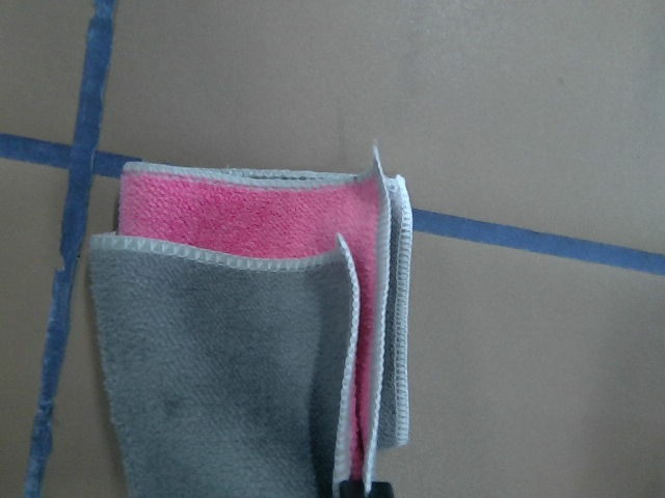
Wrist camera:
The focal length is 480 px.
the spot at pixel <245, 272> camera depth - 20.6 centimetres
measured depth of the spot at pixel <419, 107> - 22.1 centimetres
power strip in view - 0
